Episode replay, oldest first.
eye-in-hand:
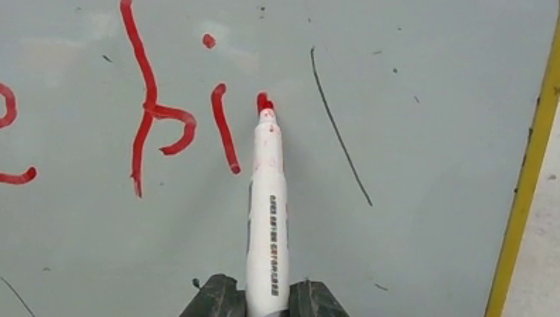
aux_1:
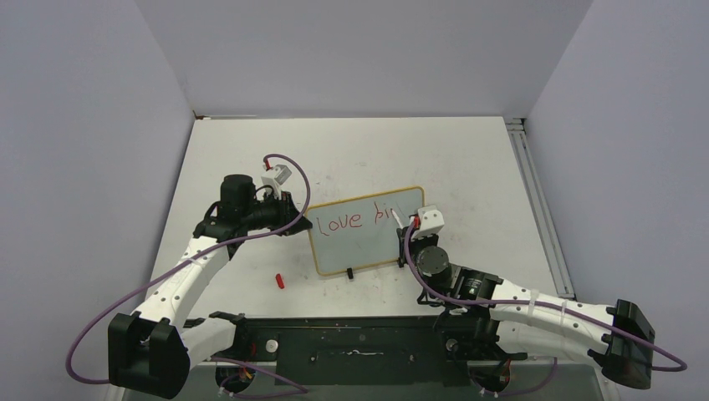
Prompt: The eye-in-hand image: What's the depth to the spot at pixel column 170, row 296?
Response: Around 0.229 m.

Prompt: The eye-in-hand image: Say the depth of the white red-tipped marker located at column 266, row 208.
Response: Around 0.151 m.

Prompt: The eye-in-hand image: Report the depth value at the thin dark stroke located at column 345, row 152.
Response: Around 0.190 m.

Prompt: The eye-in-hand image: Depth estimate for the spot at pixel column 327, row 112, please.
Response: Around 0.185 m.

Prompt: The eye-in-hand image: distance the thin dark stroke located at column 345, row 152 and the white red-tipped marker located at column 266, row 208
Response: Around 0.048 m.

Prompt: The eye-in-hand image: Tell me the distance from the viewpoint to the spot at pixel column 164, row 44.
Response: Around 0.183 m.

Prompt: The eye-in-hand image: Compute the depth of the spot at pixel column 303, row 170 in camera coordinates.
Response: Around 0.196 m.

